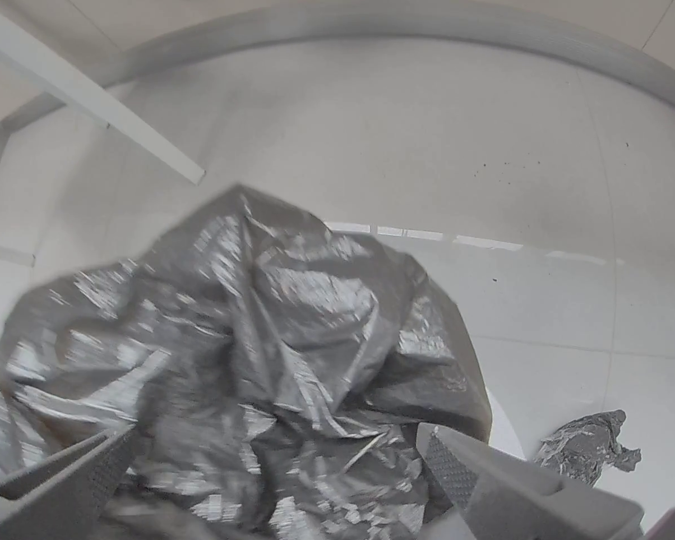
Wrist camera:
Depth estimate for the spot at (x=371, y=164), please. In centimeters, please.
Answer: 37.7 centimeters
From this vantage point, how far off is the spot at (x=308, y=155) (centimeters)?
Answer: 38.9 centimeters
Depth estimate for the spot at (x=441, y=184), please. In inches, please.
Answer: 14.3 inches
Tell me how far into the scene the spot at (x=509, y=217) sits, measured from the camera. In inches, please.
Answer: 13.7 inches
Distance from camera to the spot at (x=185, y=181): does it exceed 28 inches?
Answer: no
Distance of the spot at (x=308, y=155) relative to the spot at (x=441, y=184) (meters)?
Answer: 0.179 meters
